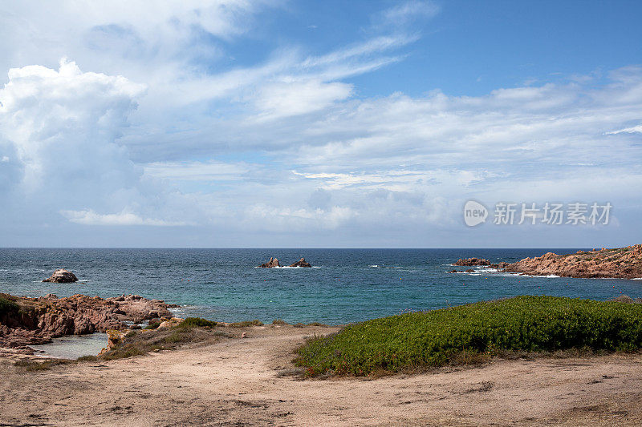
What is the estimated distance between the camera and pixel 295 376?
13.8 metres

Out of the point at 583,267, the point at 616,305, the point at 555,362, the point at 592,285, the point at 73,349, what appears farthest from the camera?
the point at 583,267

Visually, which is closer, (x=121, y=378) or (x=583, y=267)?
(x=121, y=378)

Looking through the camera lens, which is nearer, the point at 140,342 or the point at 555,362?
the point at 555,362

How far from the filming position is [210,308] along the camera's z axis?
145ft

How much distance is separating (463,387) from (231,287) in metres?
57.3

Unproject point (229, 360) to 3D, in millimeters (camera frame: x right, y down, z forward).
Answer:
(-3785, 6082, 17141)

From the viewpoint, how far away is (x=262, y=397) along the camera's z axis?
10867 mm

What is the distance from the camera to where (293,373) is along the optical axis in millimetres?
14195

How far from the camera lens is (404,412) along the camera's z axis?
28.7 feet

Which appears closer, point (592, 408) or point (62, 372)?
point (592, 408)

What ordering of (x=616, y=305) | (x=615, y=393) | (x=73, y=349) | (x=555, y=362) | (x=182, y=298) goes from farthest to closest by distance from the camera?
(x=182, y=298)
(x=73, y=349)
(x=616, y=305)
(x=555, y=362)
(x=615, y=393)

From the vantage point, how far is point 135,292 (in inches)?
2389

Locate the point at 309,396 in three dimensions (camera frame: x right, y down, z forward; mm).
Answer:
(-301, 4761, 10781)

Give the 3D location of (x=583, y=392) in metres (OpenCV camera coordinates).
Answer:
(5.85, 3.99, 9.29)

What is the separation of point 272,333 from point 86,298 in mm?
28618

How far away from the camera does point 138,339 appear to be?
2197 cm

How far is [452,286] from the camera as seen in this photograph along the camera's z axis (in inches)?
2623

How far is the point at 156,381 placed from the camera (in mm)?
13141

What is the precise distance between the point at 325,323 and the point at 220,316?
10.4 m

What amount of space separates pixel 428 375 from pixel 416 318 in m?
5.53

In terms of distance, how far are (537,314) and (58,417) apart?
14.1 meters

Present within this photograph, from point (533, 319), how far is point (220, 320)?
29.2 metres
